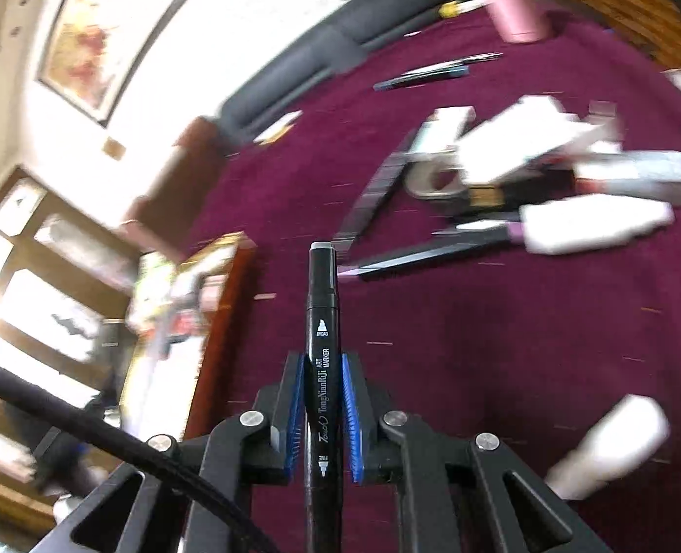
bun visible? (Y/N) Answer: N
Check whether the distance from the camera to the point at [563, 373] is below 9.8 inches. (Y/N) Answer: Y
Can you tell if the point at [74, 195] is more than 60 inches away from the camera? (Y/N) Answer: Y
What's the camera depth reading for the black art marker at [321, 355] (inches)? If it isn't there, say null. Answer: 4.6
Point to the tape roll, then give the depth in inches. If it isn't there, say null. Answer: [434, 181], 9.7 inches
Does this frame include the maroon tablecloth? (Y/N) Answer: Y
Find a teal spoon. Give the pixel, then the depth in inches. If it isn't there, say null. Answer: null
